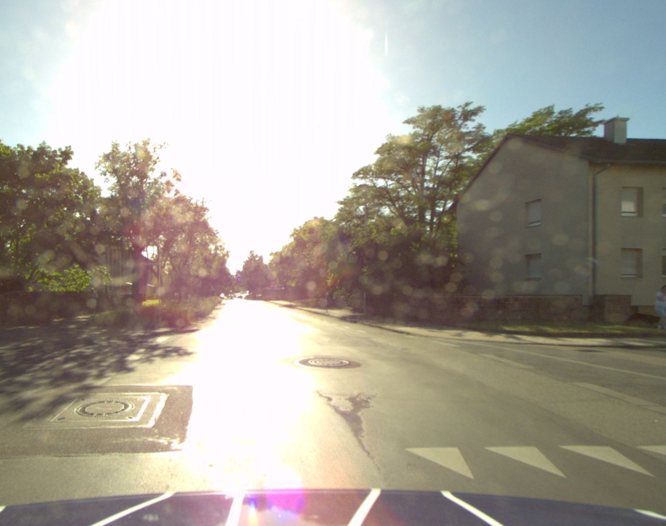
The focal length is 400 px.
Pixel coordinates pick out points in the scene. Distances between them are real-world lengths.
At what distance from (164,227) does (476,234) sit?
19.5 meters

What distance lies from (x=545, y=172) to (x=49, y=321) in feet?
85.4

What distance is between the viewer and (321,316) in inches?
1119

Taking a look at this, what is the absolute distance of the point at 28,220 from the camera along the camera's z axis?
15490mm

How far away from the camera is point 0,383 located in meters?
5.71

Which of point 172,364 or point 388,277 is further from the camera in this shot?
point 388,277

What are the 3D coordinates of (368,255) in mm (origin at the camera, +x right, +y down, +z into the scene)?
(1923, -428, 27317)

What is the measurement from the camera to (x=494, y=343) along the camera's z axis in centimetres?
1444

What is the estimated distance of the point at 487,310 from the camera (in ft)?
60.8

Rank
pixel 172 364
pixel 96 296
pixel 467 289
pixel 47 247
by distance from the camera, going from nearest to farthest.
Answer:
1. pixel 172 364
2. pixel 47 247
3. pixel 96 296
4. pixel 467 289

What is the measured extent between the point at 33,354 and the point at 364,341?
32.5 feet

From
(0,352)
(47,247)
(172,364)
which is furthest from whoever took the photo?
(47,247)

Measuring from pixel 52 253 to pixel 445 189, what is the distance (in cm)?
3321

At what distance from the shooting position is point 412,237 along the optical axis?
87.9 feet

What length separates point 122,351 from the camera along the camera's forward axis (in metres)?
9.43

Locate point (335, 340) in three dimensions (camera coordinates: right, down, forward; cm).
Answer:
(-7, 259, 1358)

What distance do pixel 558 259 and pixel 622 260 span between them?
230 cm

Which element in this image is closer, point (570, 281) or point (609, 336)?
point (609, 336)

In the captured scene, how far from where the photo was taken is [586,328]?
17097 mm

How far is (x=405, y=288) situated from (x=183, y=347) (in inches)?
576

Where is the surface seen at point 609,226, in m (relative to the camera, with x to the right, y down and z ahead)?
(11.79, -1.51, 21.40)

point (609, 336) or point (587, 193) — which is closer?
point (609, 336)

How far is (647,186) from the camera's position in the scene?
2216cm
